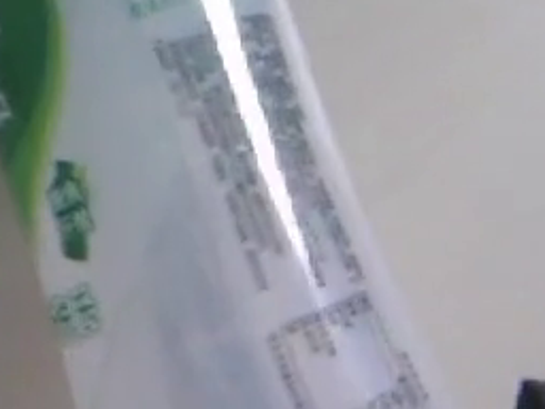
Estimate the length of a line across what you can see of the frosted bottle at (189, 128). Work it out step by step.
Real span ≈ 5.3 cm
Opposite edges: (9, 186), (316, 88)
Apparent span = √((316 − 9)² + (186 − 88)²) = 322 px
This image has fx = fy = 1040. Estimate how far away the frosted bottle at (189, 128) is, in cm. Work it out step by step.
Depth = focal length × real span ÷ apparent span = 1040 × 5.3 ÷ 322 = 17.1 cm
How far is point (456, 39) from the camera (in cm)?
23.6
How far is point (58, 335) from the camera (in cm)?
17.4
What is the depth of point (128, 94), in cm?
16.0
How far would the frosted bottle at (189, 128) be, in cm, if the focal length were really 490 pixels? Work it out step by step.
Depth = focal length × real span ÷ apparent span = 490 × 5.3 ÷ 322 = 8.1 cm
